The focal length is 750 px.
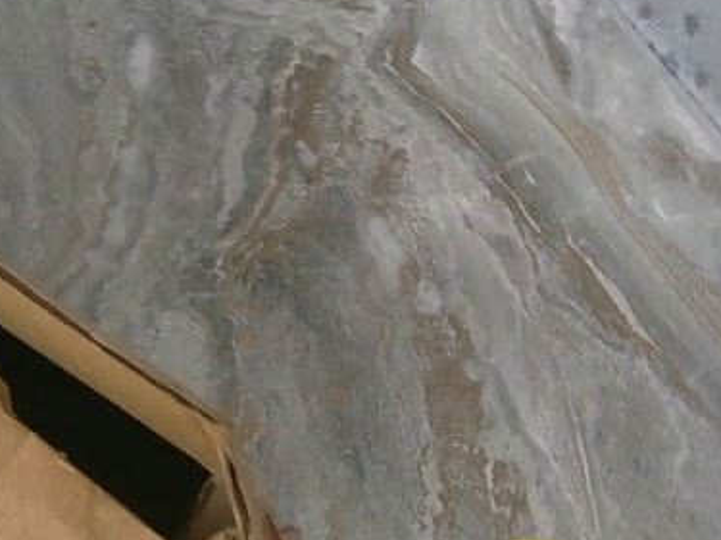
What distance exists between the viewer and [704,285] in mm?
375

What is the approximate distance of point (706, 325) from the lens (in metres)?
0.37

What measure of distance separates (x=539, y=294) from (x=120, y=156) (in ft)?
0.69

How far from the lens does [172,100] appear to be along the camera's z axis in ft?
1.23

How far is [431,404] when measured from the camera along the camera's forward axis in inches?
13.02

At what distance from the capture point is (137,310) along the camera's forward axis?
33.0 centimetres

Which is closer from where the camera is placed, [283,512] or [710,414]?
[283,512]

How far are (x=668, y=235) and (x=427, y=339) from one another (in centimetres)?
14.2

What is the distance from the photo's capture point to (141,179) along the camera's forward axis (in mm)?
356

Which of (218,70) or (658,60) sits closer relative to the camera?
(218,70)

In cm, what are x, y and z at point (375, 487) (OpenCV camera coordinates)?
(0.6, 9.2, 31.3)

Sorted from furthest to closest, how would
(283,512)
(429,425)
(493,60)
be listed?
(493,60)
(429,425)
(283,512)

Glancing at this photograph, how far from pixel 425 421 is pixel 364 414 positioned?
2.7cm

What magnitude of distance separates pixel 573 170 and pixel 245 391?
0.20 meters

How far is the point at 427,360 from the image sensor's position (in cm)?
33.9

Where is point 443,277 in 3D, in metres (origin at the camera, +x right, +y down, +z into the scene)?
(0.039, 0.004, 0.357)

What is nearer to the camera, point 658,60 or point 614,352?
point 614,352

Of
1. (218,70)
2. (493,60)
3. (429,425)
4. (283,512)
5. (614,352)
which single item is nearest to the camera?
(283,512)

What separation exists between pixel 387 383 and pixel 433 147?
0.13 meters

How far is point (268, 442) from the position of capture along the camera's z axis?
31.4cm

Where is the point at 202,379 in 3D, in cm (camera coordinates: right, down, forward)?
(-6.8, 4.7, 32.2)

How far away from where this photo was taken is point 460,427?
0.33 metres

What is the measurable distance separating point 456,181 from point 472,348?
8.8 cm
